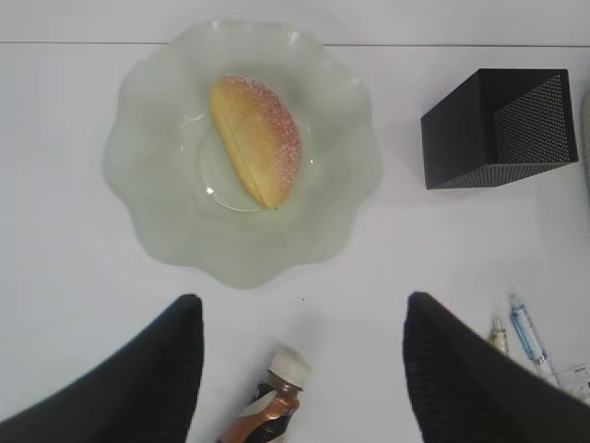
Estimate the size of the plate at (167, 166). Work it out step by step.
Physical size ≈ 21.1 cm
Opposite edges: (118, 107), (369, 193)
Apparent size = sqrt((369 - 118)^2 + (193 - 107)^2) = 265 px
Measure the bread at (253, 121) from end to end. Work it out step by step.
Physical size ≈ 10.8 cm
Opposite edges: (234, 76), (286, 196)
Apparent size = sqrt((286 - 234)^2 + (196 - 76)^2) = 131 px
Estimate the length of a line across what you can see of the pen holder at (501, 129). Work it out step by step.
Physical size ≈ 12.5 cm
Opposite edges: (422, 134), (571, 119)
Apparent size = sqrt((571 - 422)^2 + (134 - 119)^2) = 150 px
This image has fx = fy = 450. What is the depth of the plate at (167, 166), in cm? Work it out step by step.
Depth = focal length * physical size / apparent size = 450 * 21.1 / 265 = 35.8 cm
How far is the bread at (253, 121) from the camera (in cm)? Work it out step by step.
Depth = focal length * physical size / apparent size = 450 * 10.8 / 131 = 37.1 cm
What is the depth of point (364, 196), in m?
0.373
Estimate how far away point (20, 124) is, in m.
0.401
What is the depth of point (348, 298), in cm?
41.0
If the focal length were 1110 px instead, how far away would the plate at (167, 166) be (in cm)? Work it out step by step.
Depth = focal length * physical size / apparent size = 1110 * 21.1 / 265 = 88.4 cm
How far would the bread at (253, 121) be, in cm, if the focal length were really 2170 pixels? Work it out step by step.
Depth = focal length * physical size / apparent size = 2170 * 10.8 / 131 = 178.9 cm
